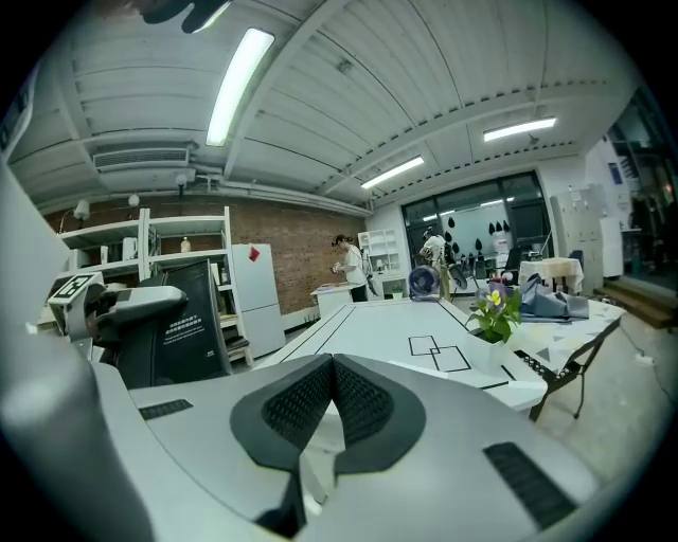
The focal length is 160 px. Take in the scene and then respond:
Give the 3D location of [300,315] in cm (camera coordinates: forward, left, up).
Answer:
(294.0, 67.4, -75.5)

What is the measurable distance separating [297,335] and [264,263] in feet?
4.449

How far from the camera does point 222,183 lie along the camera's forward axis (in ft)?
6.017

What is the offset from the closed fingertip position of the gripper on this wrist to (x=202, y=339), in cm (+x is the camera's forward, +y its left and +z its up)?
(2.6, 13.2, -1.3)

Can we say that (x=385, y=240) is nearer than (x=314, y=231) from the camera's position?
No

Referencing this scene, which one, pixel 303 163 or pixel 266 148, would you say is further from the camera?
pixel 303 163

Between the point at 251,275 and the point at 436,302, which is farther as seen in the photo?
the point at 251,275

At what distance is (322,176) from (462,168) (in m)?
3.103

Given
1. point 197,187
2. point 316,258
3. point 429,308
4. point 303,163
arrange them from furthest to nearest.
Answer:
1. point 316,258
2. point 303,163
3. point 197,187
4. point 429,308

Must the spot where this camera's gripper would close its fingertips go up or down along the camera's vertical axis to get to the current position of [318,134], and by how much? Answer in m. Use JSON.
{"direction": "up", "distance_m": 1.992}

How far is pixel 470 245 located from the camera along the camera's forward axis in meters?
3.099

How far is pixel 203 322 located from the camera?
0.145m

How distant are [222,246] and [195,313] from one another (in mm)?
2491

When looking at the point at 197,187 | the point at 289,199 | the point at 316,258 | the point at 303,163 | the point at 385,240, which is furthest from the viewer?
the point at 385,240

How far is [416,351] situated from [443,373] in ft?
0.323

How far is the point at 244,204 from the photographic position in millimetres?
2411

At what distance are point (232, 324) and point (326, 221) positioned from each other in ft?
9.460

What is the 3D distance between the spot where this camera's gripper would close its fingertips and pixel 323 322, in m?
0.617

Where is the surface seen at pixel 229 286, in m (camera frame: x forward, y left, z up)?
(1.659, 1.234, -0.119)

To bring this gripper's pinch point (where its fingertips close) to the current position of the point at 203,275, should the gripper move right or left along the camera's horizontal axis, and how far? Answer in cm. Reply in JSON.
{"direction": "left", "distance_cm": 17.8}

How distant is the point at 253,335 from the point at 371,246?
324.2 centimetres

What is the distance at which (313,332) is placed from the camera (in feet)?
1.936

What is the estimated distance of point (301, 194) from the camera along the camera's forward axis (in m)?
2.744

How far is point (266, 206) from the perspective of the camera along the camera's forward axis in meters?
2.690

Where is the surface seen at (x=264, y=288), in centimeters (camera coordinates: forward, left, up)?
(199.9, 94.0, -16.3)

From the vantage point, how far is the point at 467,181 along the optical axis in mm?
2758

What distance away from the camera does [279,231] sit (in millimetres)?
2843
